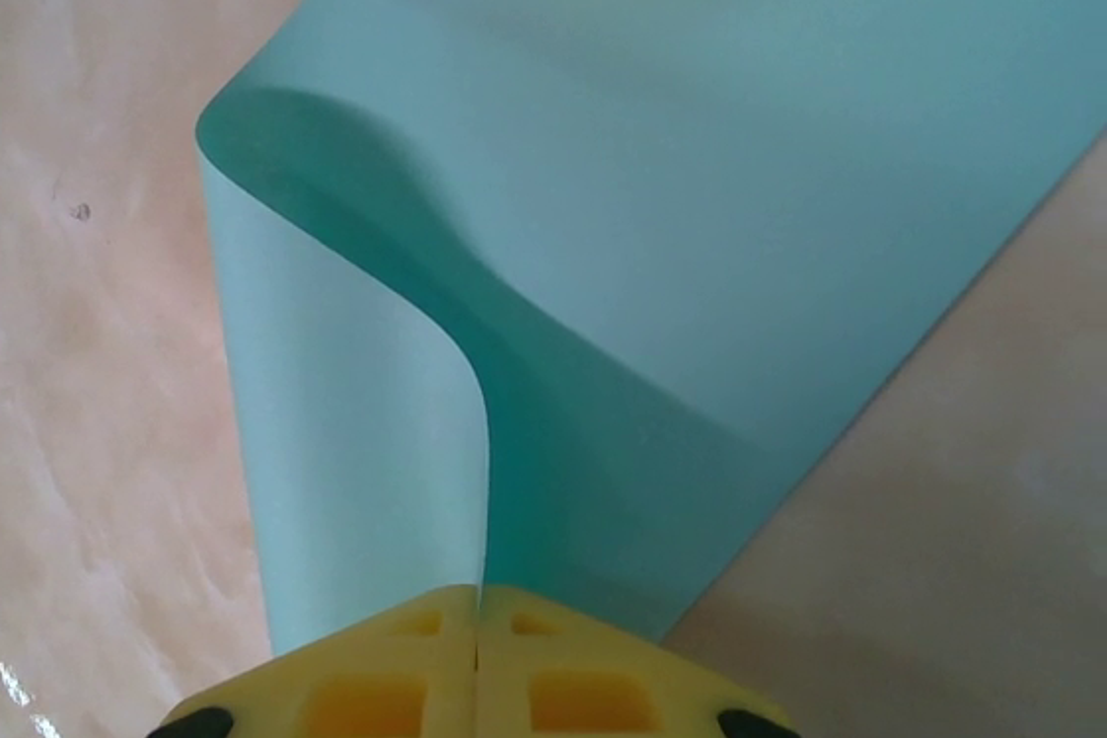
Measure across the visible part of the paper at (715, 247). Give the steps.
Real size: about 10.7 cm
Opposite edges: (216, 259), (1006, 241)
Size in pixels = sqrt((1006 - 216)^2 + (259 - 241)^2) = 790 px
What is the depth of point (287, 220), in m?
0.117
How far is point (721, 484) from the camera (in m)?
0.089
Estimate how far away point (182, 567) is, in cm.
13.3
